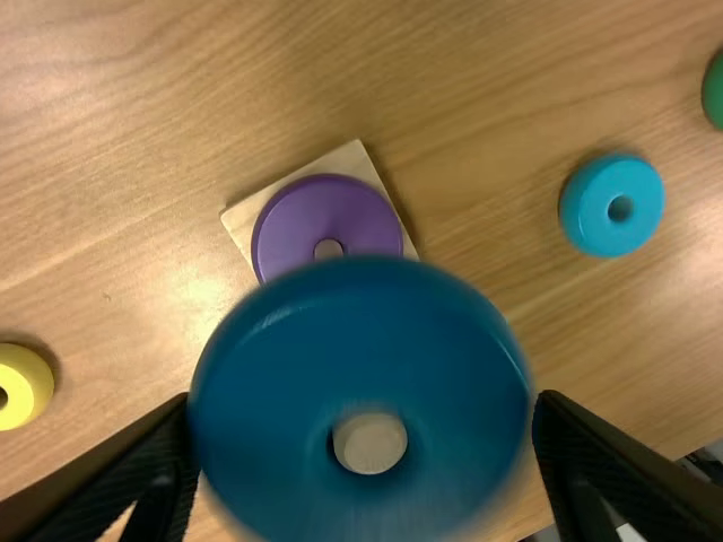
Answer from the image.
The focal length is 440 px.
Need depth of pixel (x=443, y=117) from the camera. 25.0 cm
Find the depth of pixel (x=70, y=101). 21.9 cm
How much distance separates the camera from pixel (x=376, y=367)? 7.4 cm
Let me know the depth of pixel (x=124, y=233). 24.0 cm
